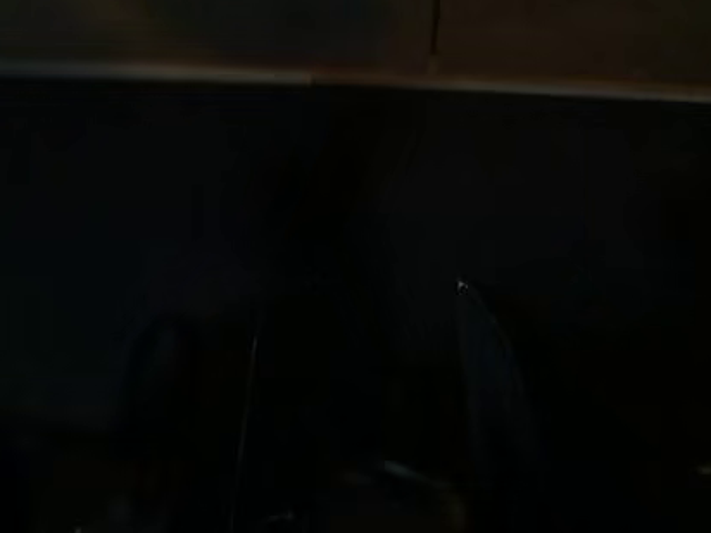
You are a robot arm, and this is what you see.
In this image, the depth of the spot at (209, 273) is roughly 65cm.
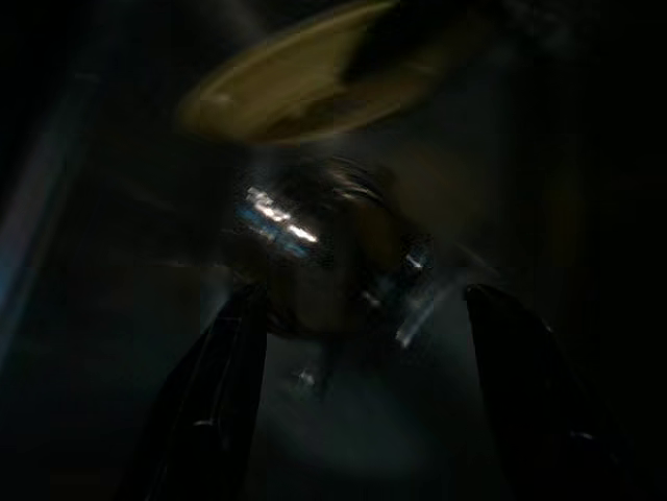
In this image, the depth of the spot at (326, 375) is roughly 38cm.
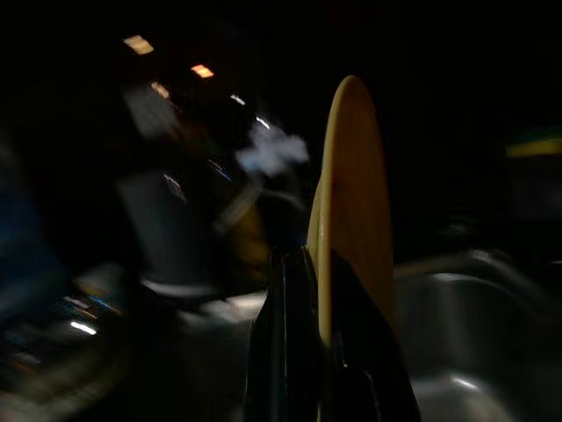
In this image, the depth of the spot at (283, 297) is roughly 8cm.
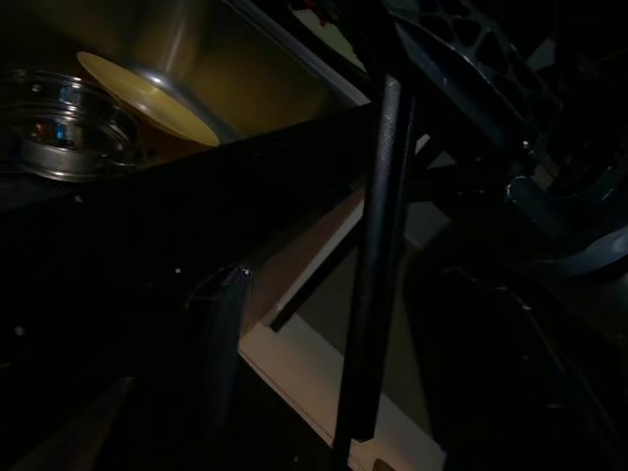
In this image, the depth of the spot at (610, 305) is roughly 15cm.
